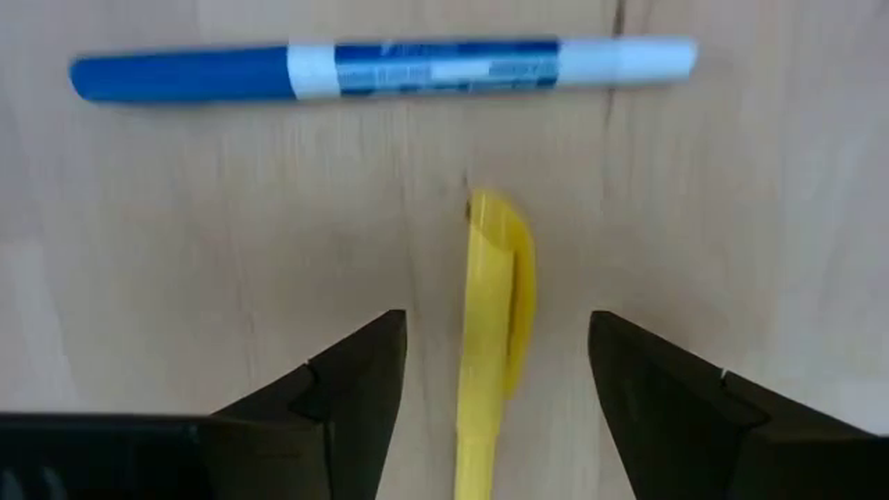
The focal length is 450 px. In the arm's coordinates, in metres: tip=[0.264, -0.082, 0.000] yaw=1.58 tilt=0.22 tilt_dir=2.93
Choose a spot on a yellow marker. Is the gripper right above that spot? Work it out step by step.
Yellow marker: pixel (495, 300)
Where the gripper would land: (490, 332)
Error right in the image ~ 0.001 m
Error up in the image ~ 0.009 m
Image right, in the arm's axes = (cos(yaw), sin(yaw)) = (cos(1.58), sin(1.58)) = (-0.009, 1.000)
Image up, in the arm's axes = (-sin(yaw), cos(yaw)) = (-1.000, -0.009)
Move = error right * image right + error up * image up = 0.001 * (-0.009, 1.000) + 0.009 * (-1.000, -0.009) = (-0.009, 0.001) m
Goal = tip + move = (0.264, -0.082) + (-0.009, 0.001) = (0.255, -0.081) m
Length of the move = sqrt((-0.009)**2 + 0.001**2) = 0.009 m
Lined up (within 0.02 m)? 0.009 < 0.02, so yes
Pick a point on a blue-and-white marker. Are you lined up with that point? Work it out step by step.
Blue-and-white marker: pixel (382, 70)
Where the gripper would land: (490, 332)
Error right in the image ~ -0.023 m
Error up in the image ~ 0.059 m
Image right, in the arm's axes = (cos(yaw), sin(yaw)) = (cos(1.58), sin(1.58)) = (-0.009, 1.000)
Image up, in the arm's axes = (-sin(yaw), cos(yaw)) = (-1.000, -0.009)
Move = error right * image right + error up * image up = -0.023 * (-0.009, 1.000) + 0.059 * (-1.000, -0.009) = (-0.059, -0.024) m
Goal = tip + move = (0.264, -0.082) + (-0.059, -0.024) = (0.205, -0.106) m
Length of the move = sqrt((-0.059)**2 + (-0.024)**2) = 0.064 m
Lined up (within 0.02 m)? 0.064 >= 0.02, so no
